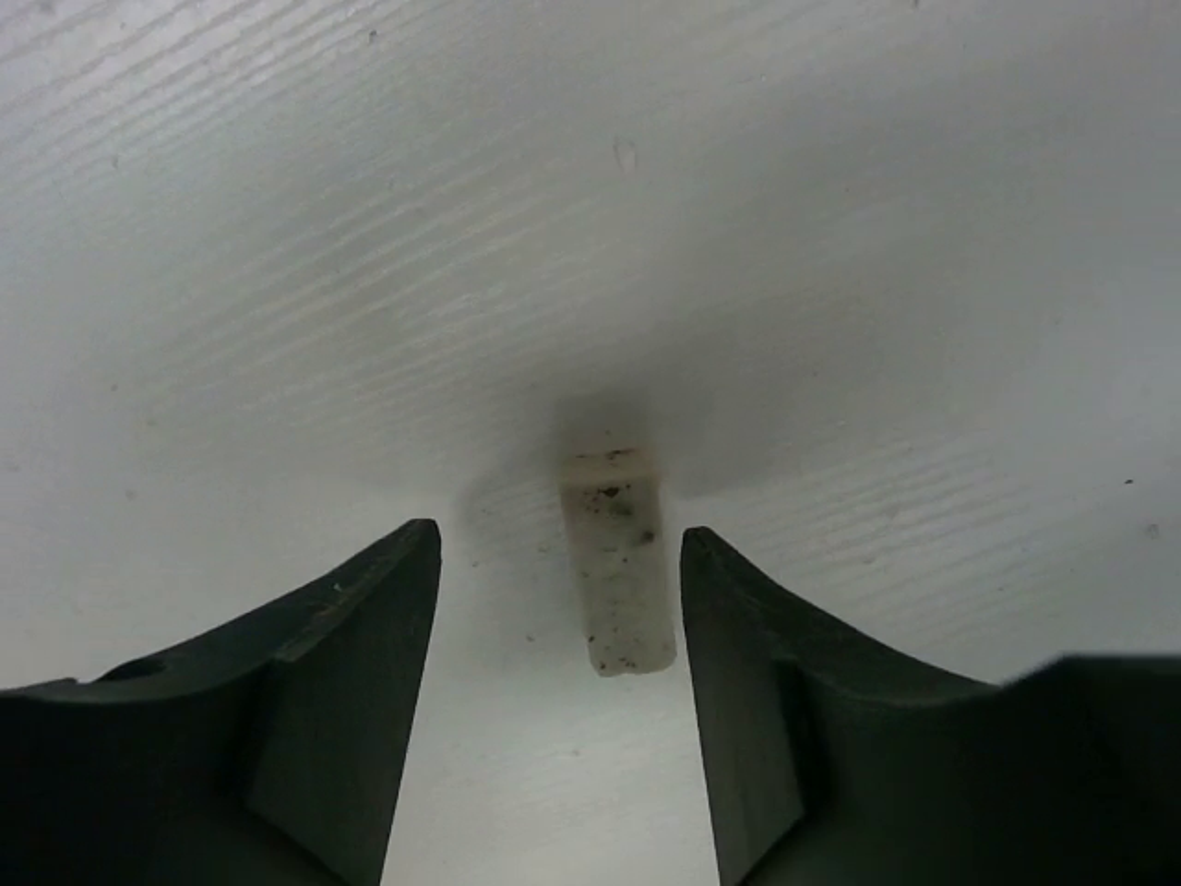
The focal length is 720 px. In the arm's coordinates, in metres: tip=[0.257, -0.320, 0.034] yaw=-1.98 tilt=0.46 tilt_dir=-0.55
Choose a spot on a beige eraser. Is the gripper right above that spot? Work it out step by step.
Beige eraser: at (613, 488)
Spot straight below the gripper: (555, 523)
Offset right in the image ≈ 0.012 m
Offset up in the image ≈ 0.010 m
Image right, in the arm's axes = (cos(yaw), sin(yaw)) = (cos(-1.98), sin(-1.98)) = (-0.398, -0.917)
Image up, in the arm's axes = (-sin(yaw), cos(yaw)) = (0.917, -0.398)
Move = offset right * image right + offset up * image up = 0.012 * (-0.398, -0.917) + 0.010 * (0.917, -0.398) = (0.004, -0.015) m
Goal = tip + move = (0.257, -0.320) + (0.004, -0.015) = (0.261, -0.335) m
Distance to move = sqrt(0.004^2 + (-0.015)^2) = 0.016 m
Lined up (within 0.02 m)? 0.016 < 0.02, so yes
